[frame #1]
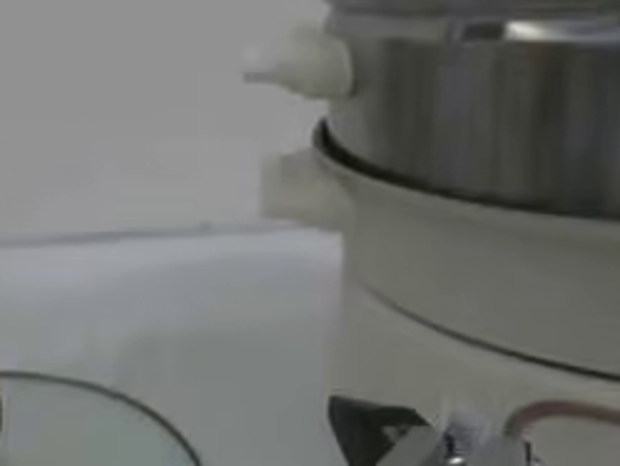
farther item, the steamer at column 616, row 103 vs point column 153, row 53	point column 153, row 53
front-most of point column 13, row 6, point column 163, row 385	point column 163, row 385
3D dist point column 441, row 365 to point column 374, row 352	4.3 centimeters
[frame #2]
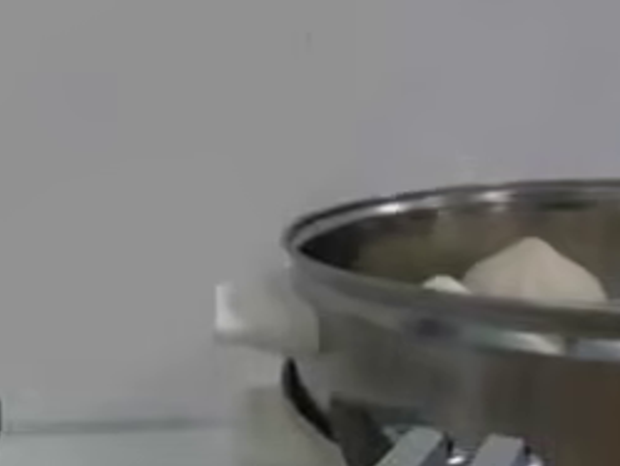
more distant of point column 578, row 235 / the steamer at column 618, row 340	point column 578, row 235
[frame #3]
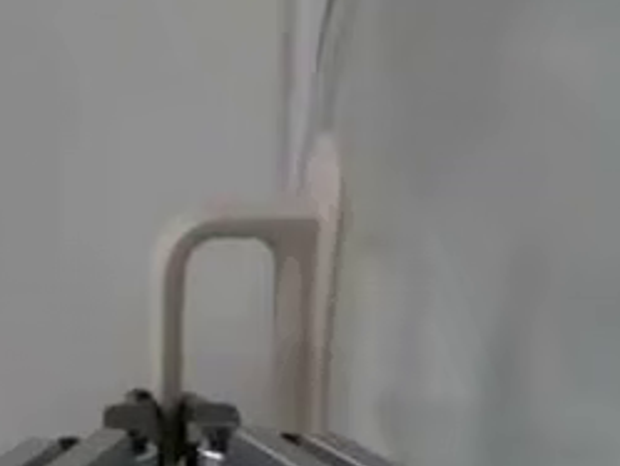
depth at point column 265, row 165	61.3 centimeters
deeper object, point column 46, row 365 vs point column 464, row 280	point column 46, row 365
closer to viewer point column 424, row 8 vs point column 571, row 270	point column 571, row 270
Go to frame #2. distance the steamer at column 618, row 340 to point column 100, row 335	50.0 centimeters
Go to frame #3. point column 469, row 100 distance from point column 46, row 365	44.0 centimeters
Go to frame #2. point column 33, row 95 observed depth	64.9 centimeters
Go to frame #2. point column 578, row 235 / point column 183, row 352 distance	33.4 centimeters
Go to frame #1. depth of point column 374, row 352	37.7 centimeters
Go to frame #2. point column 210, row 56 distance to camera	66.8 centimeters
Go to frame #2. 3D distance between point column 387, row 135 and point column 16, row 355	36.7 centimeters
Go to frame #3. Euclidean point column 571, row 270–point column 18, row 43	44.4 centimeters
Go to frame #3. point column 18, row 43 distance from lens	55.6 centimeters
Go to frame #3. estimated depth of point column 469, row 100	29.7 centimeters
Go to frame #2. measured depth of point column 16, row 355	68.3 centimeters
